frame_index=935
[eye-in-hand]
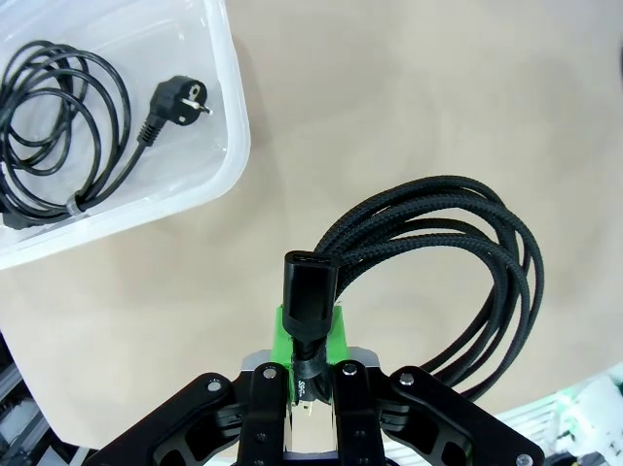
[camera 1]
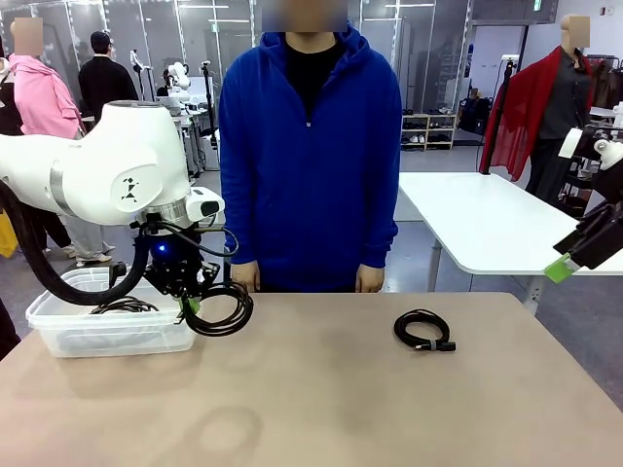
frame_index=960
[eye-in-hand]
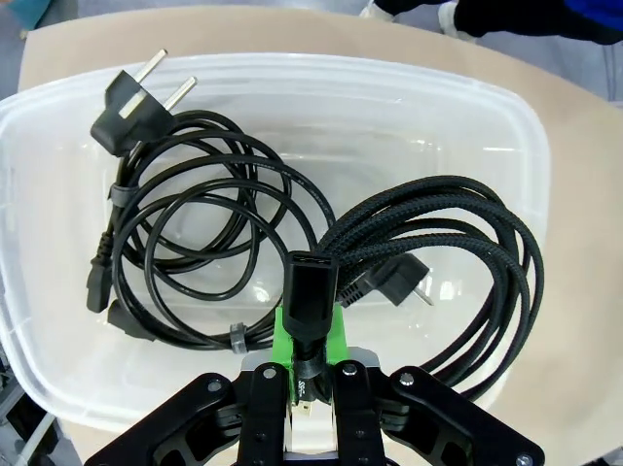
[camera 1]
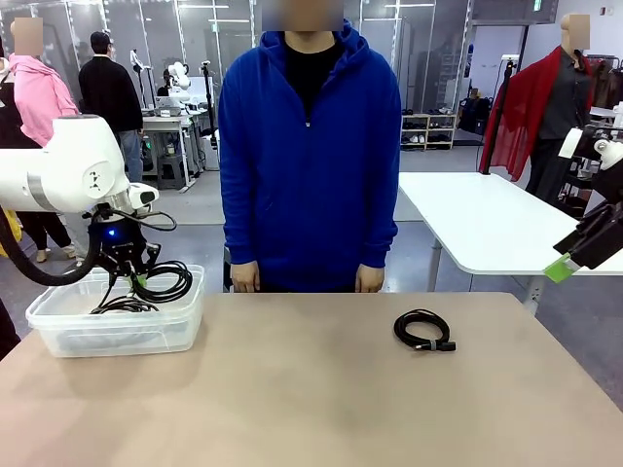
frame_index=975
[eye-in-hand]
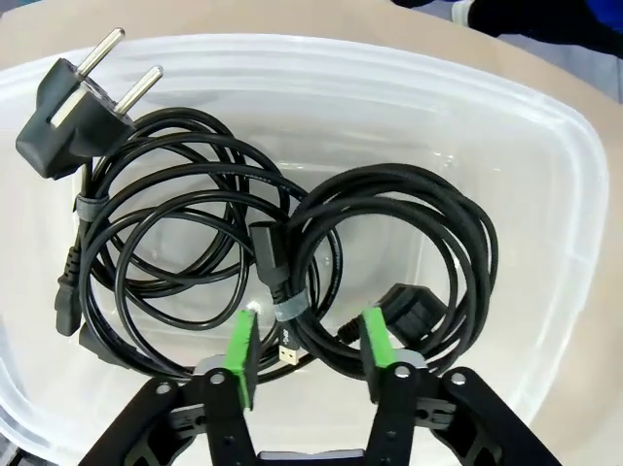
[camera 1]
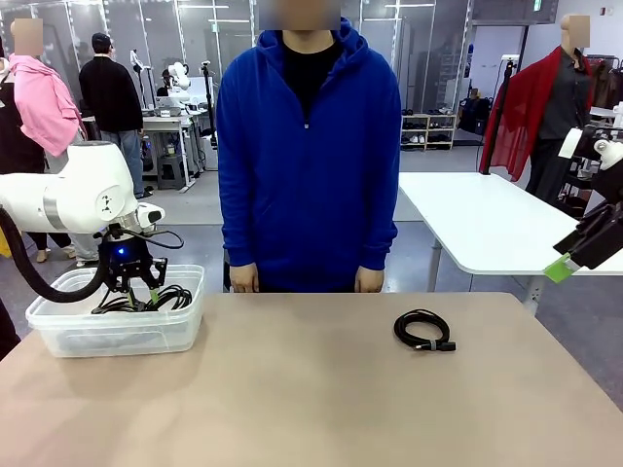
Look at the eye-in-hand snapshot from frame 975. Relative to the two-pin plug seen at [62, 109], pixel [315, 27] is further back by 122 millimetres.
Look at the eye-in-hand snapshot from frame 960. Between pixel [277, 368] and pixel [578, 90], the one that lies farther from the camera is pixel [578, 90].
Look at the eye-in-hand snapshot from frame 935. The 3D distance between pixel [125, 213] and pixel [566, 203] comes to 409 millimetres.
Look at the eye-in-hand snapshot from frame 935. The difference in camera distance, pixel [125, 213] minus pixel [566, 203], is -115 millimetres.
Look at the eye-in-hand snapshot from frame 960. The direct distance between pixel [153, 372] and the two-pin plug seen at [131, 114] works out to 196 millimetres.
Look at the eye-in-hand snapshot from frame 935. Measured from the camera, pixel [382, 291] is 329 millimetres away.
